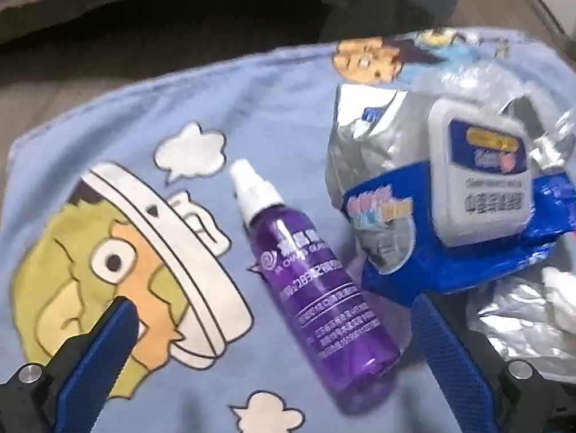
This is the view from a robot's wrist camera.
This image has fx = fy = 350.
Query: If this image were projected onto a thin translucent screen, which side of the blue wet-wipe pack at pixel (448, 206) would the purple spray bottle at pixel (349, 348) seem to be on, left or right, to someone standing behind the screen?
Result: right
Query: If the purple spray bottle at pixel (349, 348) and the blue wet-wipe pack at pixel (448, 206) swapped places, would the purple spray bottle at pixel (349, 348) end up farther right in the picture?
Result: yes
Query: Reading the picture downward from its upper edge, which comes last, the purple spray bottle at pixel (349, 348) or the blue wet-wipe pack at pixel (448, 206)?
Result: the purple spray bottle
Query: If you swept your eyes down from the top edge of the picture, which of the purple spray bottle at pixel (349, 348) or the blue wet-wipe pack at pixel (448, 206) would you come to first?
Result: the blue wet-wipe pack
